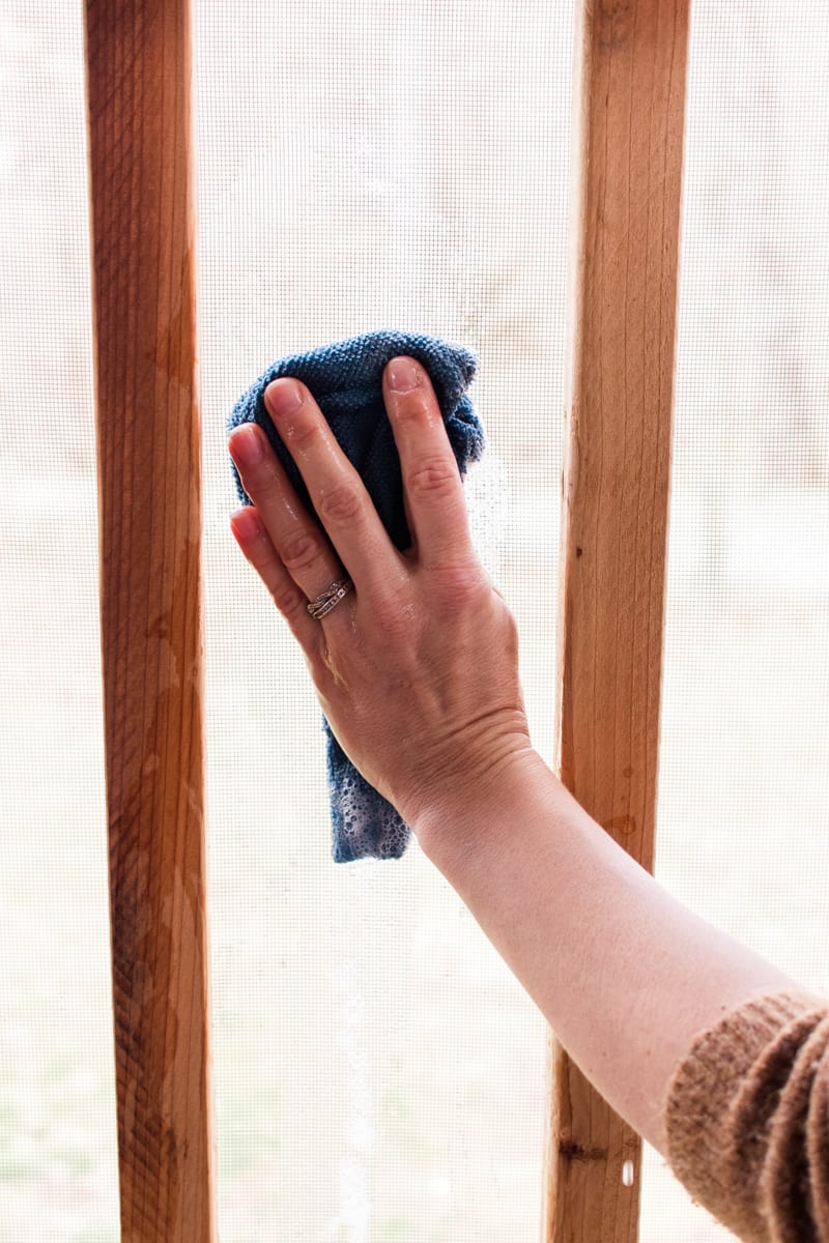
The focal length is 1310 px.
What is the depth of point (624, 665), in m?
0.557
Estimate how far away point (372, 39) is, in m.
0.540
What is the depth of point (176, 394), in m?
0.536
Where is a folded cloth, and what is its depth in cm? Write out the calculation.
Position in the image: (380, 479)
Edges: (359, 856), (373, 334)
Span in the image = √((373 - 359)² + (856 - 334)²) = 522 px
Physical span ≈ 20.5 cm
Distance from the camera = focal length × physical span / span in the image = 1310 × 20.5 / 522 = 51.4 cm
